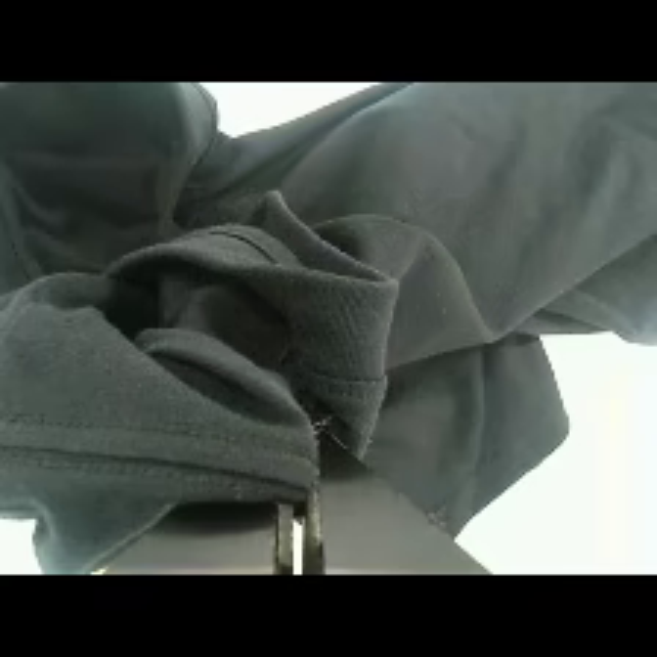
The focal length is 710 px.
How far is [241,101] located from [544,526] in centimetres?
32.1

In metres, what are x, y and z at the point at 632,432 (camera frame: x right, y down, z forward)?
(0.217, 0.062, 0.470)

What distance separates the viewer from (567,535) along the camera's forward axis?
457 mm

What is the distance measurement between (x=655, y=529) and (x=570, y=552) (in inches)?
3.56

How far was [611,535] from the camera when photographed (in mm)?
482

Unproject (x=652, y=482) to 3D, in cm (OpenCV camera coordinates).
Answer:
(24.4, 10.0, 49.6)

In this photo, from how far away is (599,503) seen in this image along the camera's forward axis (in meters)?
0.47

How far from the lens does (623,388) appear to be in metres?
0.45

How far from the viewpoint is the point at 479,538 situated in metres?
0.41

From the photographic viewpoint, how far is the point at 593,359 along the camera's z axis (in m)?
0.42

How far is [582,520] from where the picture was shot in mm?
462

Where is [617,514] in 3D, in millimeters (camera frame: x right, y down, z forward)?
(213, 120, 481)

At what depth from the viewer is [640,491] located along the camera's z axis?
0.49 metres

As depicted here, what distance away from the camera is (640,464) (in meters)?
0.48

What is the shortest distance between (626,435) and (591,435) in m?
0.04
